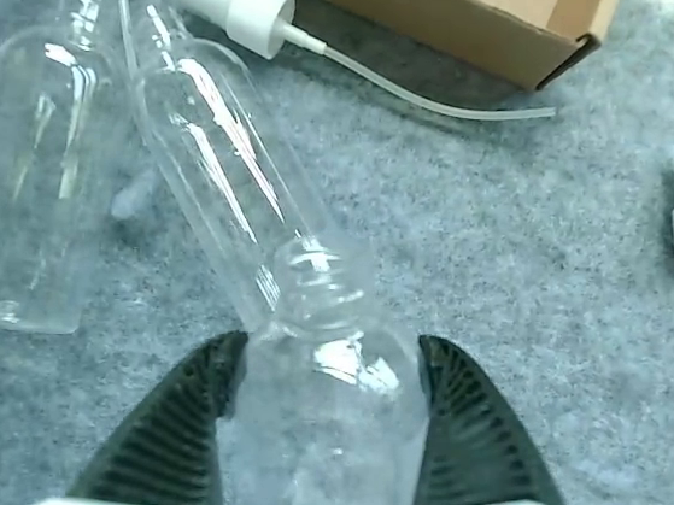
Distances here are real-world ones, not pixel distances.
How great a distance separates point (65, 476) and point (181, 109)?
0.128m

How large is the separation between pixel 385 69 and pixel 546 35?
61 millimetres

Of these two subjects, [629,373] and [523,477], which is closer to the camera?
[523,477]

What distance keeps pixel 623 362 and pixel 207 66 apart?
18.4 cm

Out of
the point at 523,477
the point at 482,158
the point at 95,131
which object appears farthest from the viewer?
the point at 482,158

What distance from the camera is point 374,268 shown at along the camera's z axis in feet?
0.662

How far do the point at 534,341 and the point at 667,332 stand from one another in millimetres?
53

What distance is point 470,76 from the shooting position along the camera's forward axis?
0.214 m

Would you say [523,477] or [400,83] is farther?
[400,83]

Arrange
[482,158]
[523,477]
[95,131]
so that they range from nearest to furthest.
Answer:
1. [523,477]
2. [95,131]
3. [482,158]

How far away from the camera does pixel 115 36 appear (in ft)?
0.660

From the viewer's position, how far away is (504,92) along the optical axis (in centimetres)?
21.5

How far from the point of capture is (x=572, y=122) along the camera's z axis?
0.709 feet

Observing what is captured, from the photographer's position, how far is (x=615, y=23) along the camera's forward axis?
22.4 centimetres

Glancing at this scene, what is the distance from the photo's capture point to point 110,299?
0.193 m

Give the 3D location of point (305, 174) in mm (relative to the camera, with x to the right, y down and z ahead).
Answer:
(-11, -27, 189)

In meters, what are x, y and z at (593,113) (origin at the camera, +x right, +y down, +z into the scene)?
(0.104, -0.056, 0.217)

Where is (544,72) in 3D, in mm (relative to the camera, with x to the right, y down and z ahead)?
(76, -66, 199)

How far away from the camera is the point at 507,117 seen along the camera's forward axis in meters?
0.213

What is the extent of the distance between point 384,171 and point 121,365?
0.117 meters

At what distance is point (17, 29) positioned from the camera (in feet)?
0.663

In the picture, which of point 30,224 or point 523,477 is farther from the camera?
point 30,224

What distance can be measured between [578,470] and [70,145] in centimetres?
21.3
